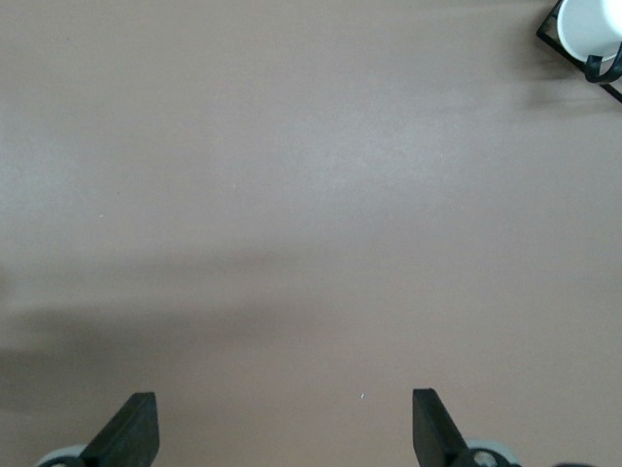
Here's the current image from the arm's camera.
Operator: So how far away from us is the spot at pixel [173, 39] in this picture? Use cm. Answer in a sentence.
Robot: The distance between the lens and the spot at pixel [173, 39] is 56.8cm.
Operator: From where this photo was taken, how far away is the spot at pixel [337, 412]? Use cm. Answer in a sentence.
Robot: Looking through the camera, the spot at pixel [337, 412] is about 61.6cm away.
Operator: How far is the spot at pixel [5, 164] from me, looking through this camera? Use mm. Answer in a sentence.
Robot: The depth of the spot at pixel [5, 164] is 582mm.
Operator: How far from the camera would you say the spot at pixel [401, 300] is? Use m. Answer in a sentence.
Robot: The spot at pixel [401, 300] appears at a camera distance of 0.601m.
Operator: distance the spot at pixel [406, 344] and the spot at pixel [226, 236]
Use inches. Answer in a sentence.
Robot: Measured in 3D, the distance from the spot at pixel [406, 344] to the spot at pixel [226, 236] is 11.5in.
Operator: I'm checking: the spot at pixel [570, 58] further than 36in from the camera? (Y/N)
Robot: N.
